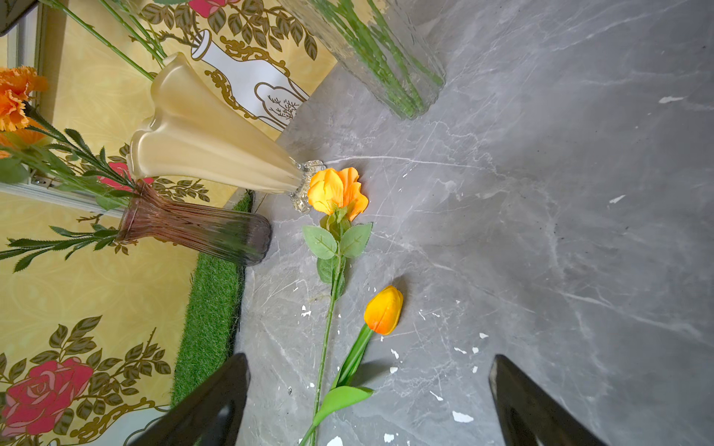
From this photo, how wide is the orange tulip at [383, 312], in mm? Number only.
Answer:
31
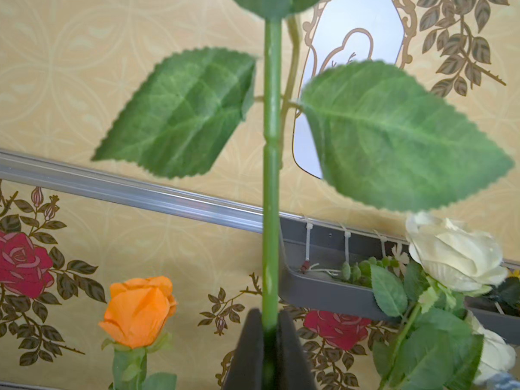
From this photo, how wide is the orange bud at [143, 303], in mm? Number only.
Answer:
53
